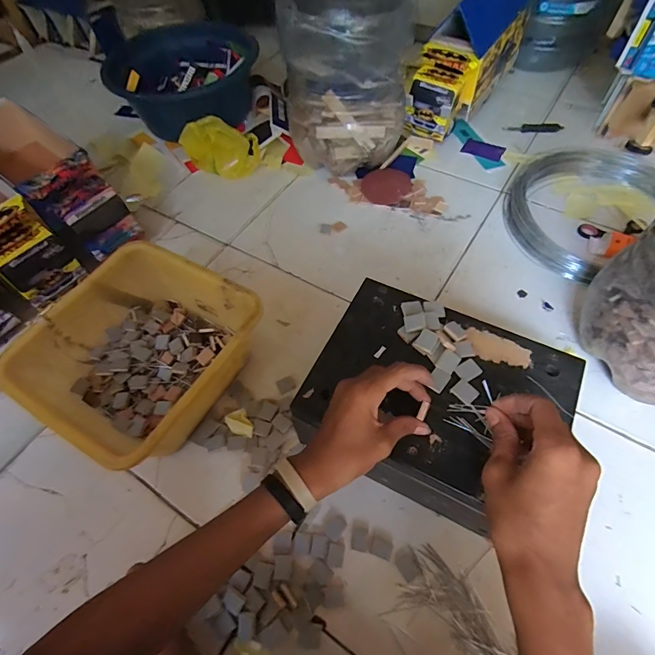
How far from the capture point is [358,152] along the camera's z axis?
748 mm

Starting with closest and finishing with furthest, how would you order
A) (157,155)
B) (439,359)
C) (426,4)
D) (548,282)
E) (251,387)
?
(439,359)
(251,387)
(548,282)
(157,155)
(426,4)

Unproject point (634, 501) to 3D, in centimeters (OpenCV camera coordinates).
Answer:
(37.7, 21.4, 47.5)

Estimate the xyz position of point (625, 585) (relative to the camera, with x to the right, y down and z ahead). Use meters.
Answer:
(0.335, 0.290, 0.435)

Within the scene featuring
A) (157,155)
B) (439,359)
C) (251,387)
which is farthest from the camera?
(157,155)

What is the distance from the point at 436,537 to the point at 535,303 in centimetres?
40.0

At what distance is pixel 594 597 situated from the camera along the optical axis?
42.6 cm

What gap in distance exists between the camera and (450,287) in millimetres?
665

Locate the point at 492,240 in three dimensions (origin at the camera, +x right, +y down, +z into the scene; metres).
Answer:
(0.305, -0.161, 0.716)

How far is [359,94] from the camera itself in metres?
0.68

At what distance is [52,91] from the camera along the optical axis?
107.8cm

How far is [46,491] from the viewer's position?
0.53 meters

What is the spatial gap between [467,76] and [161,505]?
930mm

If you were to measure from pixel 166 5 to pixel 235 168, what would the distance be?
0.50m

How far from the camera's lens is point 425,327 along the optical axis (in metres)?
0.45

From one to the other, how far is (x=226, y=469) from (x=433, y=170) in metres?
0.71

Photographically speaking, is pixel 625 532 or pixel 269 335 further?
pixel 269 335

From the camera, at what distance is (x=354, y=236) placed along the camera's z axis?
0.73 meters

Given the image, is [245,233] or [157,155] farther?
[157,155]

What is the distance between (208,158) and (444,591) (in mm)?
842

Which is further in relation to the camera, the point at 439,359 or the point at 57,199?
the point at 57,199

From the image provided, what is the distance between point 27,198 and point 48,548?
1.662 feet

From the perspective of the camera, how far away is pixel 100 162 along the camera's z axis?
81.7 cm
